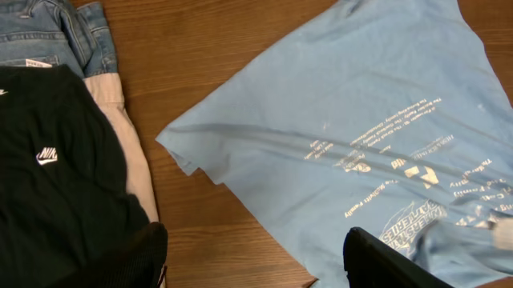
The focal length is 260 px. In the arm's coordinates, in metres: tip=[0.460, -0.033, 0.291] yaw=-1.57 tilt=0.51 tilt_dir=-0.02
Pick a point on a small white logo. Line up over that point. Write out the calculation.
Small white logo: at (45, 157)
Where the gripper would land: (253, 178)
Error right in the picture ~ -0.274 m
Error up in the picture ~ 0.027 m
Picture right, in the arm's axes = (cos(yaw), sin(yaw)) = (cos(-1.57), sin(-1.57)) = (0.001, -1.000)
Picture up, in the arm's axes = (-sin(yaw), cos(yaw)) = (1.000, 0.001)
Move = error right * picture right + error up * picture up = -0.274 * (0.001, -1.000) + 0.027 * (1.000, 0.001) = (0.027, 0.274) m
Goal = tip + move = (0.460, -0.033) + (0.027, 0.274) = (0.487, 0.241) m
Length of the move = sqrt(0.027**2 + 0.274**2) = 0.275 m
Already lined up (within 0.02 m)? 0.275 >= 0.02, so no
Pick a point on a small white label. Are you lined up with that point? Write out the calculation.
Small white label: at (33, 63)
Where the gripper would land: (253, 178)
Error right in the picture ~ -0.305 m
Error up in the picture ~ 0.154 m
Picture right, in the arm's axes = (cos(yaw), sin(yaw)) = (cos(-1.57), sin(-1.57)) = (0.001, -1.000)
Picture up, in the arm's axes = (-sin(yaw), cos(yaw)) = (1.000, 0.001)
Move = error right * picture right + error up * picture up = -0.305 * (0.001, -1.000) + 0.154 * (1.000, 0.001) = (0.154, 0.305) m
Goal = tip + move = (0.460, -0.033) + (0.154, 0.305) = (0.614, 0.272) m
Length of the move = sqrt(0.154**2 + 0.305**2) = 0.342 m
Lined up (within 0.02 m)? 0.342 >= 0.02, so no
